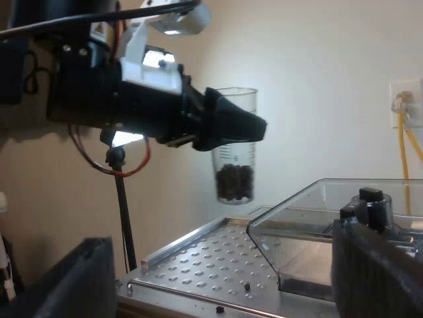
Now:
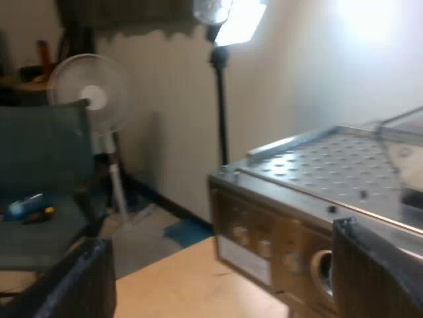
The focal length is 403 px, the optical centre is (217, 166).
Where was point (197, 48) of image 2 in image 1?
[95, 147]
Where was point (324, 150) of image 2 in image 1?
[214, 244]
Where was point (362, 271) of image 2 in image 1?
on the gripper
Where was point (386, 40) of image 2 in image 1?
hidden
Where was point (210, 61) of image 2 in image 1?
[108, 160]
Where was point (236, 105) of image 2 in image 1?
[141, 198]
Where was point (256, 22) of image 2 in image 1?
hidden
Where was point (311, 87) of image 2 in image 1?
[209, 173]
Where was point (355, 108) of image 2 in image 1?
hidden
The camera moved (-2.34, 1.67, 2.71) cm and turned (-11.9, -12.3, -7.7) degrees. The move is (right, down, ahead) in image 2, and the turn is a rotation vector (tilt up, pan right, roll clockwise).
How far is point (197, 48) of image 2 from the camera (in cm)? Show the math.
Match in image 1: (95, 147)
Lens distortion: small
Without the rotation = (95, 147) rotated by (11.9, 12.3, 7.7) degrees = (192, 53)
Shift in x = 192 − 197 = -5 px, too small to triangulate
Depth by eye ≈ 198.3 cm
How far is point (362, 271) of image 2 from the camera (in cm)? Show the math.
Match in image 1: it moves with the camera, so can't triangulate
Depth by eye ≈ 9.4 cm
